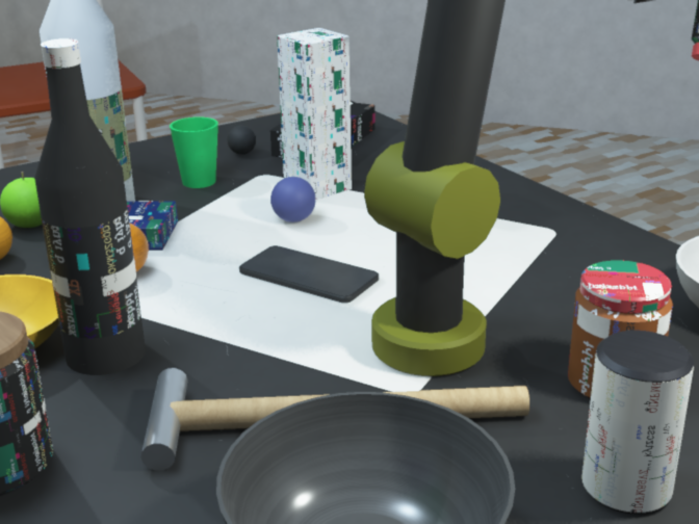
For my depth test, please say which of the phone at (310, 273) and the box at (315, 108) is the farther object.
box
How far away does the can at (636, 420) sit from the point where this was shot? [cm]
67.3
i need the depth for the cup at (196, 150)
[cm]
128.2
